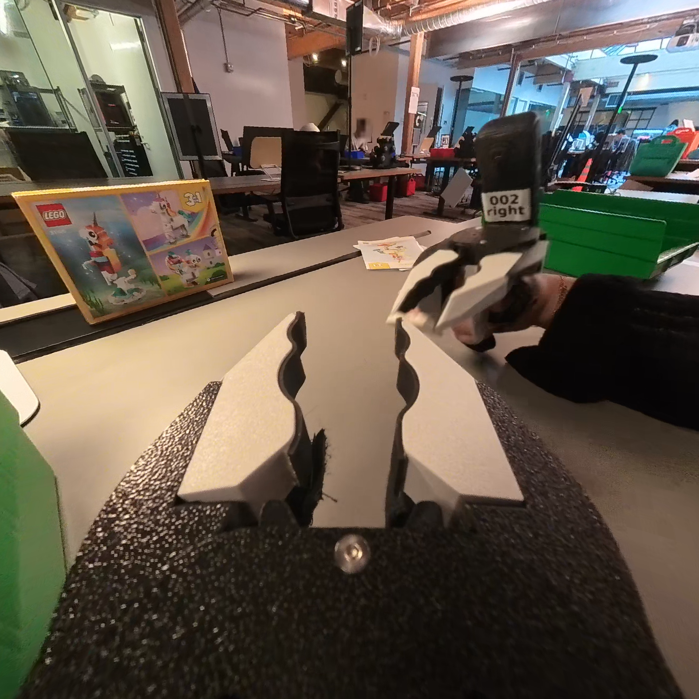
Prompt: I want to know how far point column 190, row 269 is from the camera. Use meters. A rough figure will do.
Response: 0.42

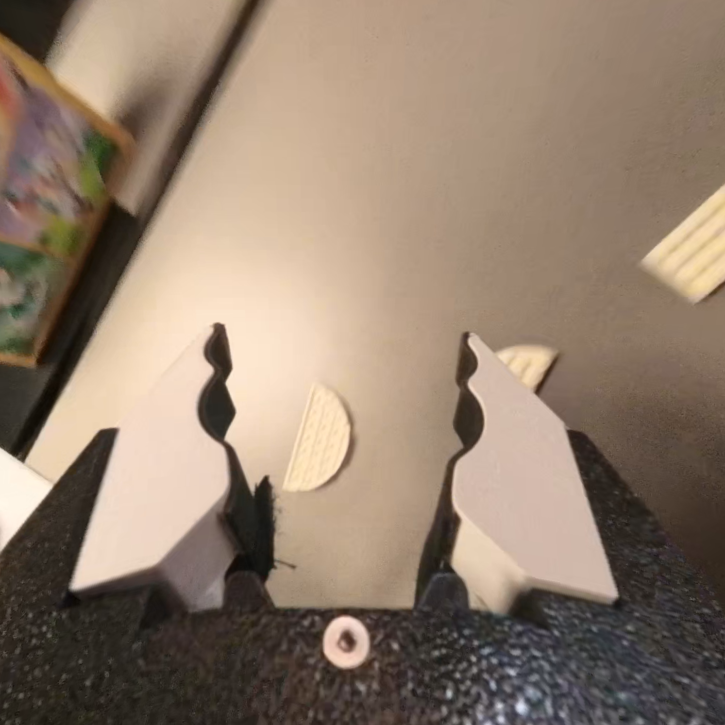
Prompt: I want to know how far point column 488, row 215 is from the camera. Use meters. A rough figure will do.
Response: 0.23

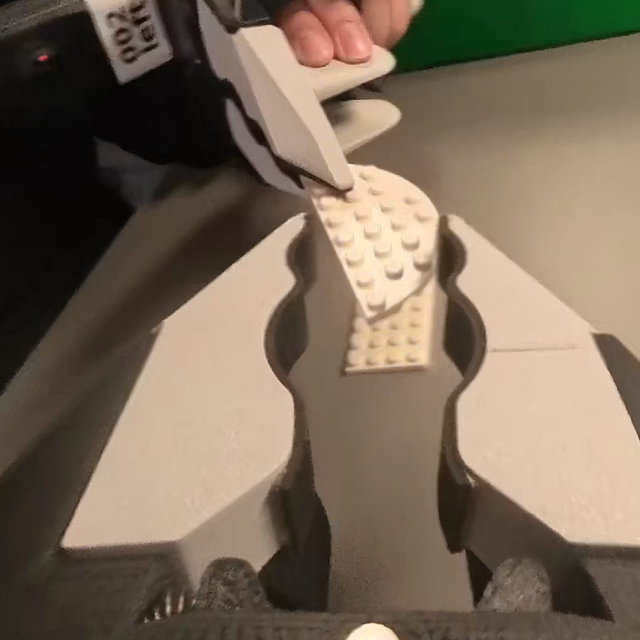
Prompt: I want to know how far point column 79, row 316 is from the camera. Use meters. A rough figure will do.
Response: 0.32

